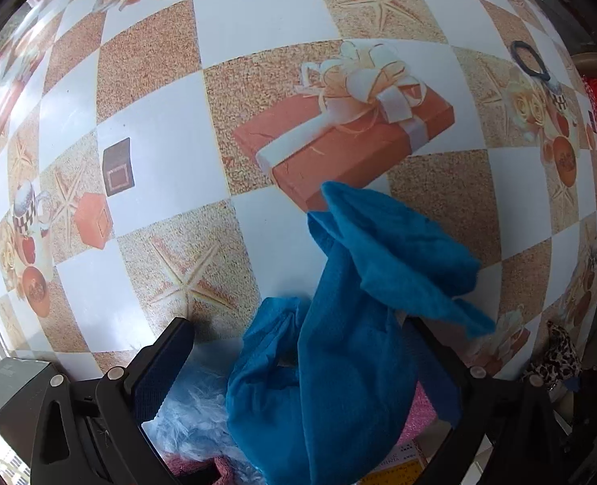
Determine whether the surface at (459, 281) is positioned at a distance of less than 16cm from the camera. Yes
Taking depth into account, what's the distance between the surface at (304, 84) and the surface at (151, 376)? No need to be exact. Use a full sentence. distance from the surface at (304, 84) to the surface at (151, 376) is roughly 13cm
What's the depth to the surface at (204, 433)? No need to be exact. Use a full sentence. Looking through the camera, the surface at (204, 433) is about 8cm away.
